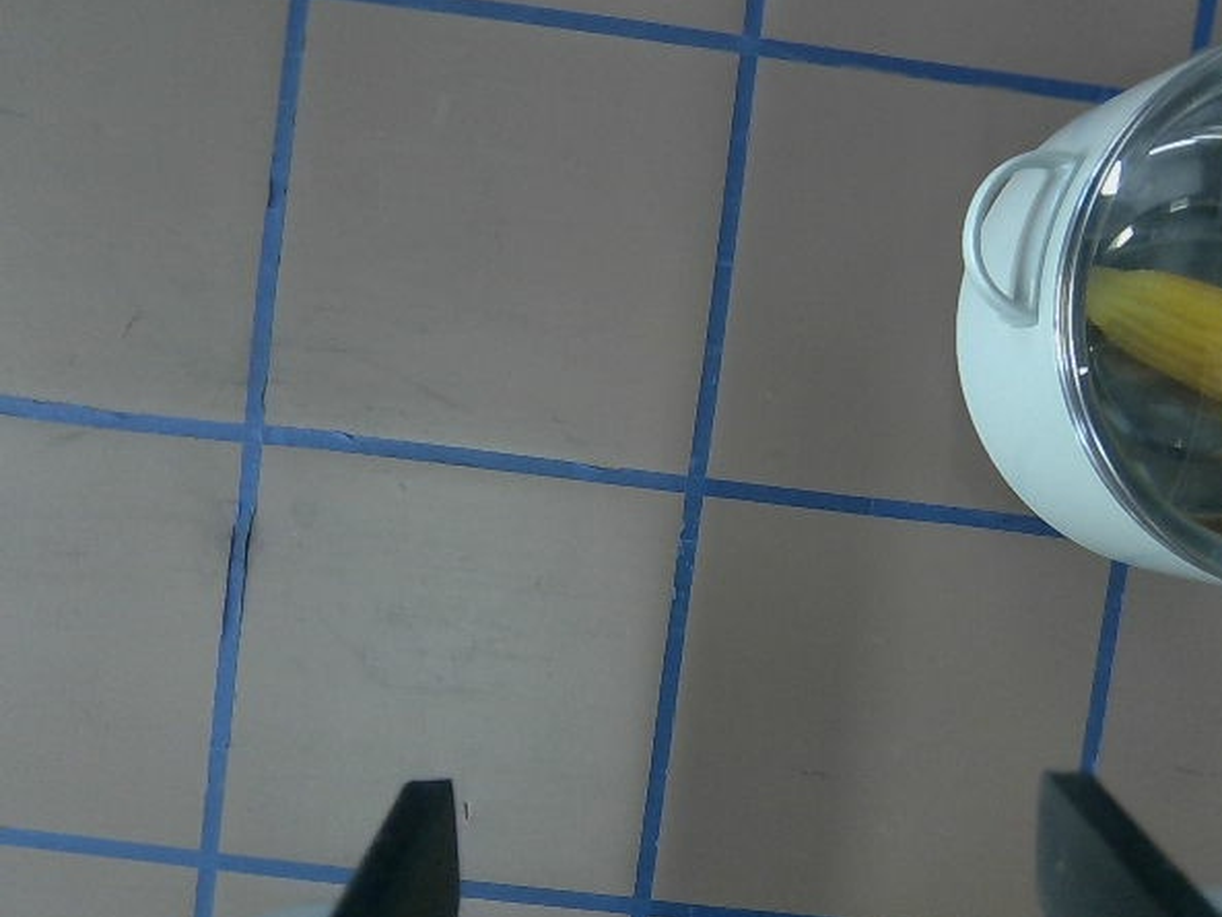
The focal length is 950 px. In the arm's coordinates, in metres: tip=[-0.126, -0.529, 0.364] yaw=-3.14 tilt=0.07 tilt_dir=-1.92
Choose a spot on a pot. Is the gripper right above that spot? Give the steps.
Pot: pixel (1142, 431)
Spot straight below the gripper: (672, 536)
Error right in the image ≈ 0.230 m
Error up in the image ≈ 0.057 m
Image right, in the arm's axes = (cos(yaw), sin(yaw)) = (cos(-3.14), sin(-3.14)) = (-1.000, -0.002)
Image up, in the arm's axes = (-sin(yaw), cos(yaw)) = (0.002, -1.000)
Move = error right × image right + error up × image up = 0.230 × (-1.000, -0.002) + 0.057 × (0.002, -1.000) = (-0.230, -0.057) m
New position = tip + move = (-0.126, -0.529) + (-0.230, -0.057) = (-0.356, -0.586) m
Length of the move = √((-0.230)² + (-0.057)²) = 0.237 m
Lined up (within 0.02 m)? 0.237 ≥ 0.02, so no
